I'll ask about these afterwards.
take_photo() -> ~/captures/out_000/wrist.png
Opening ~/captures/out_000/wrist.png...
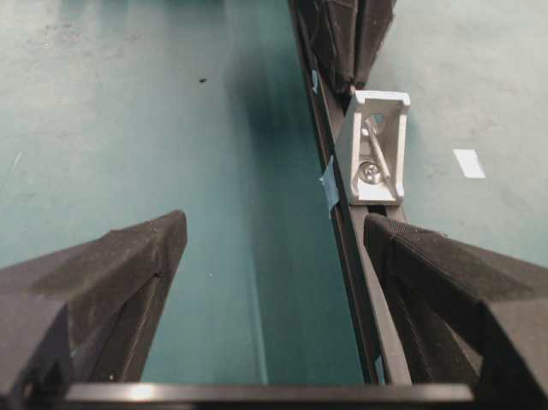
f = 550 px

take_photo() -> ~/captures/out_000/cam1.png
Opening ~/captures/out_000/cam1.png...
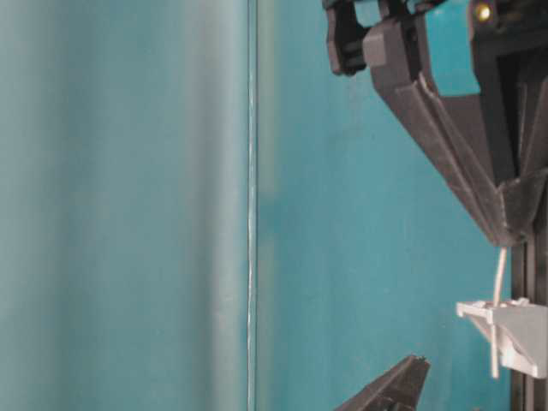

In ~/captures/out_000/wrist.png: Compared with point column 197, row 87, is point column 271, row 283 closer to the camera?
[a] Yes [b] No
a
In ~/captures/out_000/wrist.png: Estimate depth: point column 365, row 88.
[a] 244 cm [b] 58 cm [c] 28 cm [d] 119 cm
c
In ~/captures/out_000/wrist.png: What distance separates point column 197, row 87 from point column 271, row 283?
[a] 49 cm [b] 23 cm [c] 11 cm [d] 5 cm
c
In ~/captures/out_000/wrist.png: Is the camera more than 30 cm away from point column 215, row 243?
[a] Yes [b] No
b
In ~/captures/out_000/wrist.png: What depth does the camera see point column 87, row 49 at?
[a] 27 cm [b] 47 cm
a
